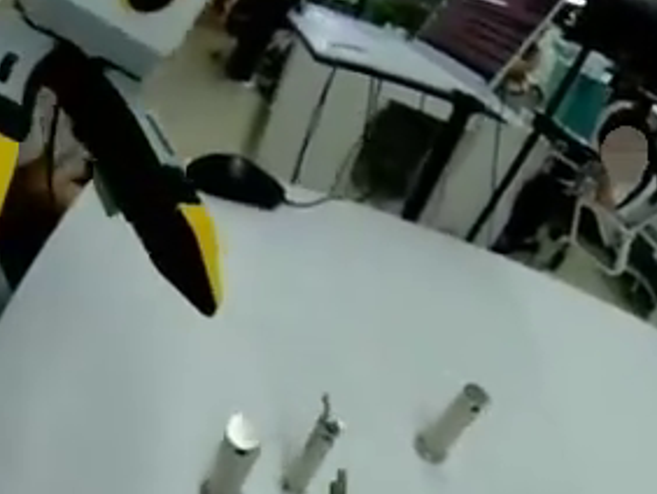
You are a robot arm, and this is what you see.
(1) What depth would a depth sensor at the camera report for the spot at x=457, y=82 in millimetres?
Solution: 679mm.
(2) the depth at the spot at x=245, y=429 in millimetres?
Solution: 215mm.
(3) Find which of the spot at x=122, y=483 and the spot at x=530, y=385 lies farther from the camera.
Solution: The spot at x=530, y=385.
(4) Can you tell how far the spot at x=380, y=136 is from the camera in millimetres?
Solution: 2324mm.
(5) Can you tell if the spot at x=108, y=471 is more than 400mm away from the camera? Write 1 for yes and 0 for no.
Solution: 0
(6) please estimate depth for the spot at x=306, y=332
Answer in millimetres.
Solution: 389mm.
